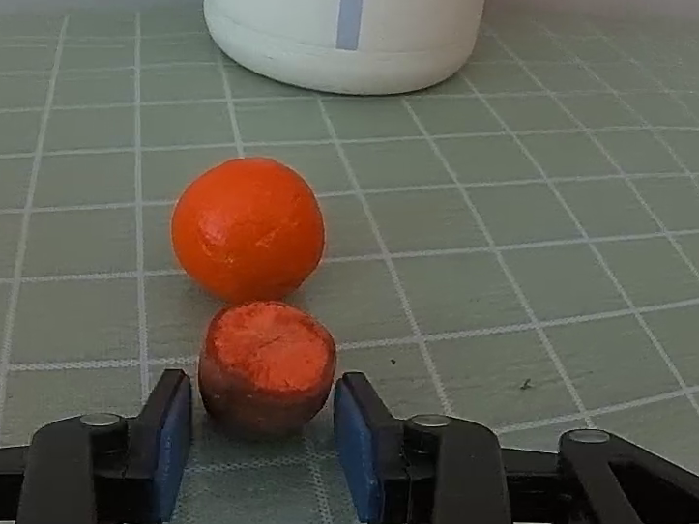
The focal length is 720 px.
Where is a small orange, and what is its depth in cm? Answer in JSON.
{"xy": [250, 221], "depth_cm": 17.6}
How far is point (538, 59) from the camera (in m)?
0.337
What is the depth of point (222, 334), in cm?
14.6
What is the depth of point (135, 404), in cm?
16.7
